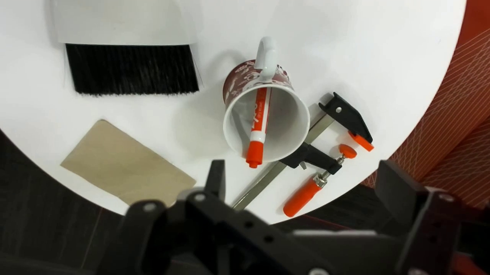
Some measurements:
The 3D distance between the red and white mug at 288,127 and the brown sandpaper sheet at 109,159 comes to 255 millimeters.
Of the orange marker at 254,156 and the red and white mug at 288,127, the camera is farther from the red and white mug.
